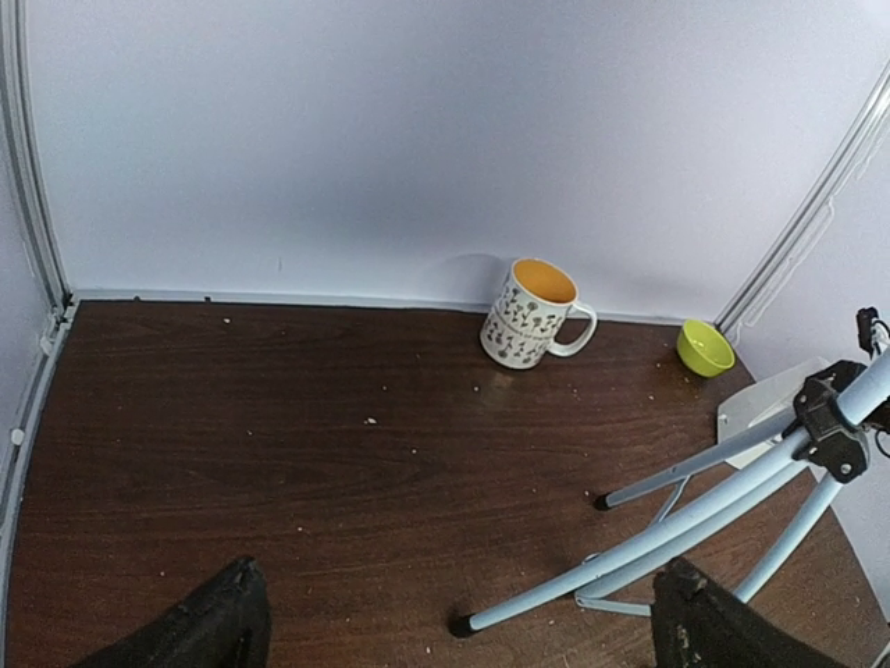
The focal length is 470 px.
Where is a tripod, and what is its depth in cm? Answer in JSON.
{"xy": [842, 400], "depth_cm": 18.6}
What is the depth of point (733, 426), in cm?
62.7
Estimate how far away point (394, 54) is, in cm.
40.7
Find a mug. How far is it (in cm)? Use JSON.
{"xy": [508, 337], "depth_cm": 56.7}
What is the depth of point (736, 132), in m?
0.567
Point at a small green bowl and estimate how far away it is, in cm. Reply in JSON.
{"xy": [693, 341], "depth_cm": 76.3}
